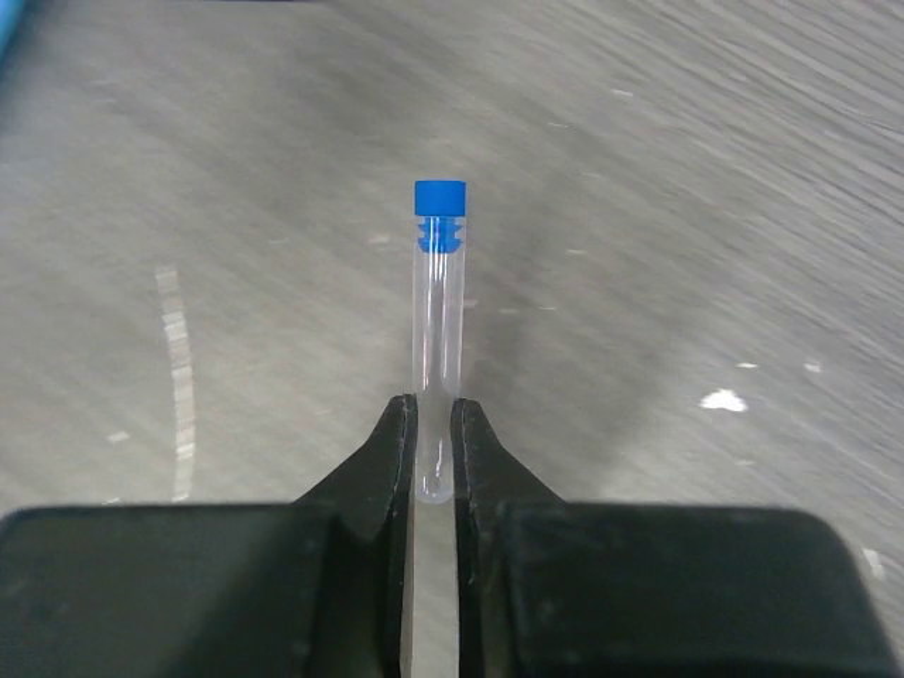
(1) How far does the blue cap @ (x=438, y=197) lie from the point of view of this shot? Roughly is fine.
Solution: about 13 cm
